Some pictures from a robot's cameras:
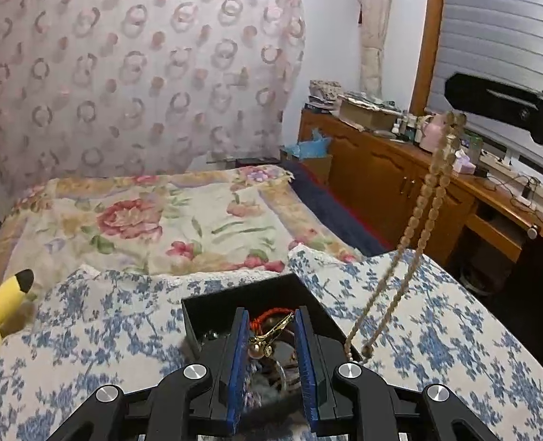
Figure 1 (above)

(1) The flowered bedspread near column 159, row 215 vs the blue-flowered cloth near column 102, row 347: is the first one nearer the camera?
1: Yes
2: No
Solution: 2: No
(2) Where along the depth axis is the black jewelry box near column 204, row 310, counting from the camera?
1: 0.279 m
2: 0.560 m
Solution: 1: 0.279 m
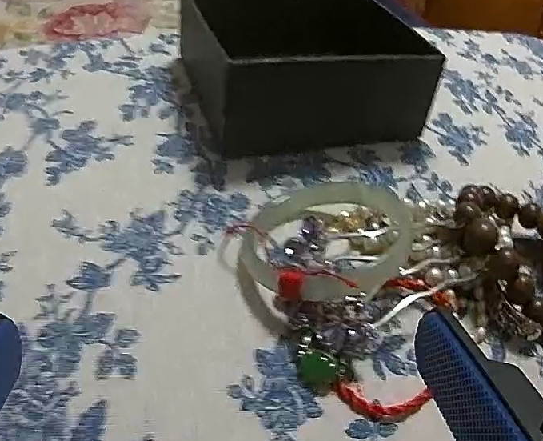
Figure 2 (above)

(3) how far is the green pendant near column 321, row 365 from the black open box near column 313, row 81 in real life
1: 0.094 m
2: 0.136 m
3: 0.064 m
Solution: 2: 0.136 m
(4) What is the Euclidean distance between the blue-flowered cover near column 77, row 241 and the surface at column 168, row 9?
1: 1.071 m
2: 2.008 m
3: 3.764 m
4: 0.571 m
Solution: 1: 1.071 m
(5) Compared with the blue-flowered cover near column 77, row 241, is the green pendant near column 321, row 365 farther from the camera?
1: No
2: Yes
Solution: 1: No
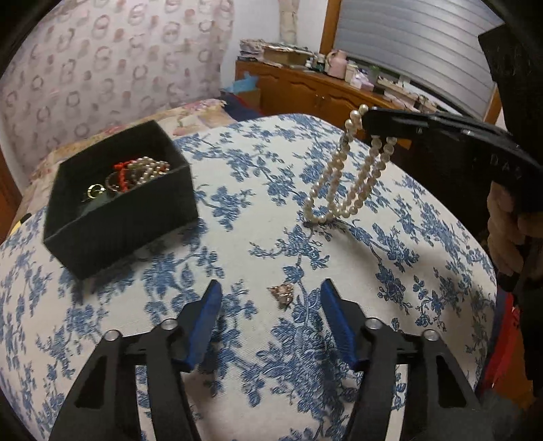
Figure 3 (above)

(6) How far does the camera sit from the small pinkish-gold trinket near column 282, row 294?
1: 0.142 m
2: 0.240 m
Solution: 1: 0.142 m
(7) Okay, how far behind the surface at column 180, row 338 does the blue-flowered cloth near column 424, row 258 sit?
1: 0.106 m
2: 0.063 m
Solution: 1: 0.106 m
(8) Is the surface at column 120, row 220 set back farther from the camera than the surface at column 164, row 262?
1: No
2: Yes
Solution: 1: No
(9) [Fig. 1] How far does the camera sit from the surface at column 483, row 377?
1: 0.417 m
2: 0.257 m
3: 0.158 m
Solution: 2: 0.257 m
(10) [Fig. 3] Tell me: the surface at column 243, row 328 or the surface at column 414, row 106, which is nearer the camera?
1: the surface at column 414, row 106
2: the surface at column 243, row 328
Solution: 2: the surface at column 243, row 328
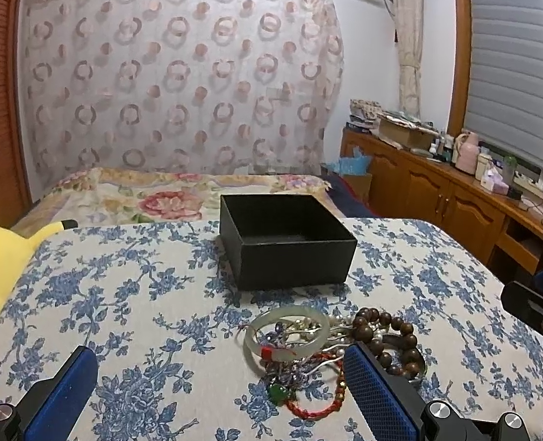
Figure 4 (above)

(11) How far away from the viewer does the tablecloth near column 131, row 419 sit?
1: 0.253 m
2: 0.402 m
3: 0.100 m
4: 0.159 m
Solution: 4: 0.159 m
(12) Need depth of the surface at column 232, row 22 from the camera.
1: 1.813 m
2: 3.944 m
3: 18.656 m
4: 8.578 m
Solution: 1: 1.813 m
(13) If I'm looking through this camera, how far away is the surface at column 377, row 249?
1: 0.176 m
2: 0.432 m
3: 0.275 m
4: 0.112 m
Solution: 2: 0.432 m
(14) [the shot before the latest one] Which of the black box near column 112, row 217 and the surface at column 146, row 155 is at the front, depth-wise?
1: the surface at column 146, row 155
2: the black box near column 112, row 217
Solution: 2: the black box near column 112, row 217
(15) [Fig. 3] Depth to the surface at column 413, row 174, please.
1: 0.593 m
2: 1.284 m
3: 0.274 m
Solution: 1: 0.593 m
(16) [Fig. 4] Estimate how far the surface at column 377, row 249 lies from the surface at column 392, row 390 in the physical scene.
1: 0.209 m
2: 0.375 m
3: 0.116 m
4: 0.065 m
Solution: 2: 0.375 m
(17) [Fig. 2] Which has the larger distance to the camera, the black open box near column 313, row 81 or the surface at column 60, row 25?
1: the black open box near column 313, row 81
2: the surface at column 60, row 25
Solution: 2: the surface at column 60, row 25
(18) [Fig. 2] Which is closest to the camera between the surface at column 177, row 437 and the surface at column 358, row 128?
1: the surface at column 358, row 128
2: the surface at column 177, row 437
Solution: 2: the surface at column 177, row 437
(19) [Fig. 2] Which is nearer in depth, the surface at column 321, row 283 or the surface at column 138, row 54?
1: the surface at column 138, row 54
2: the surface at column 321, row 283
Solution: 2: the surface at column 321, row 283
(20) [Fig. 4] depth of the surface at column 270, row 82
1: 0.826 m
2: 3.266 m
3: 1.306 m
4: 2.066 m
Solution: 4: 2.066 m
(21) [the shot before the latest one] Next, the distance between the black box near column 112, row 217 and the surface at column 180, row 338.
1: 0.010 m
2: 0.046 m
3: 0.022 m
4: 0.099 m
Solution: 4: 0.099 m
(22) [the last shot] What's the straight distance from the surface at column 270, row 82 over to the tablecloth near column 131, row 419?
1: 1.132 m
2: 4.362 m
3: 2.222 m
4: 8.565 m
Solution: 3: 2.222 m
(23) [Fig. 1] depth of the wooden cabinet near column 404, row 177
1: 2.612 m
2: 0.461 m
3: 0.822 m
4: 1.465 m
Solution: 4: 1.465 m
